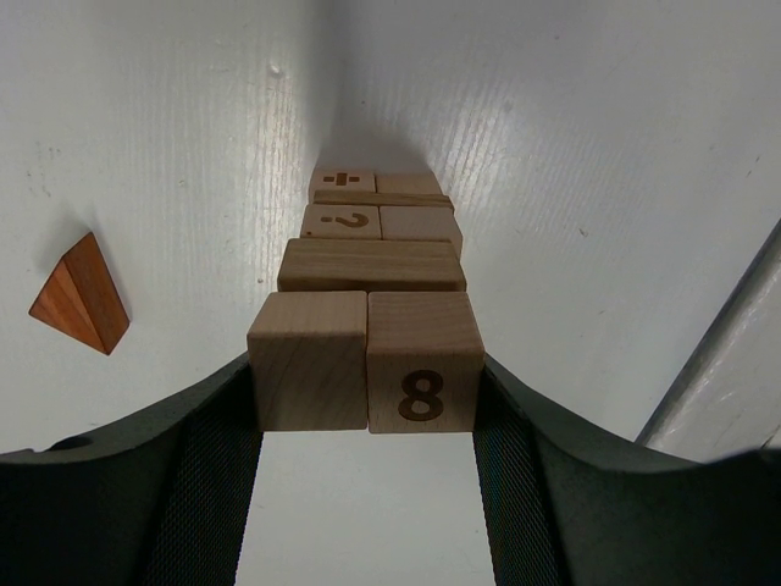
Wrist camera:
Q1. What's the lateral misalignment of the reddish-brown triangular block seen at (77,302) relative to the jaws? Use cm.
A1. 14.7cm left

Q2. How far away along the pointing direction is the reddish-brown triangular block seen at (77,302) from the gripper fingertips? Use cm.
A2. 6.1cm

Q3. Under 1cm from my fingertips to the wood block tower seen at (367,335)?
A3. no

